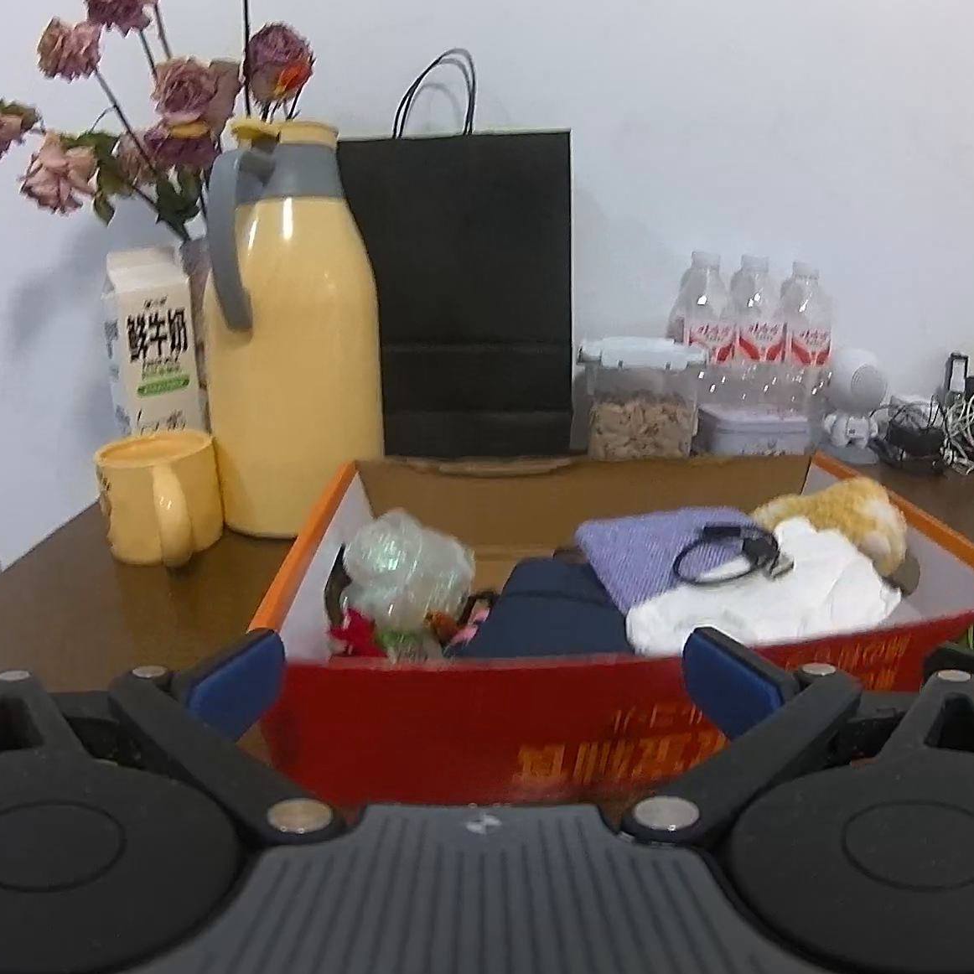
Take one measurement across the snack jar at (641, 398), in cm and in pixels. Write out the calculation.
Actual size ≈ 10.1 cm
Edge pixels: (588, 398), (696, 398)
Size in the image = 696 - 588 = 108 px
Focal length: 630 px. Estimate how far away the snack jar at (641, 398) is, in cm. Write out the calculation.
Distance = focal length × actual size / size in the image = 630 × 10.1 / 108 = 58.9 cm
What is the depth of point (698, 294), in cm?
63.5
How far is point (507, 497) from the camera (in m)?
0.41
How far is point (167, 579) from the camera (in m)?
0.38
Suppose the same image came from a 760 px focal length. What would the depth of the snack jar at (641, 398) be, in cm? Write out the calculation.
Distance = focal length × actual size / size in the image = 760 × 10.1 / 108 = 71.1 cm
